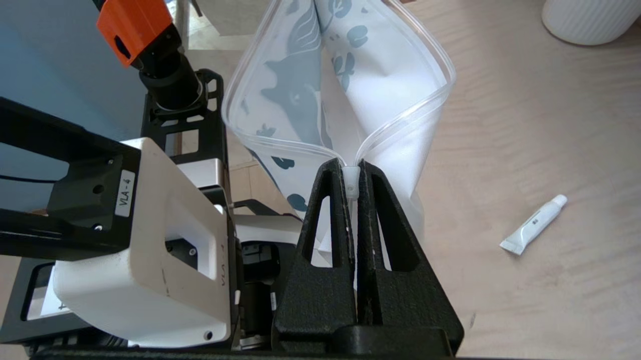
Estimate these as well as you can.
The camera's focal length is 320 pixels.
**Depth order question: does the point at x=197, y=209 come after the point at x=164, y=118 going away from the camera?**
no

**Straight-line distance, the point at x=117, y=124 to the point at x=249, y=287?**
Around 0.631 meters.

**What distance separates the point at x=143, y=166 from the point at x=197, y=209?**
The distance is about 0.125 meters.

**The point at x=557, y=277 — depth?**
0.261 meters or so.

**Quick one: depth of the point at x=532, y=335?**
0.244 meters.

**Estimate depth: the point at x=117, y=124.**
Depth: 0.964 meters.

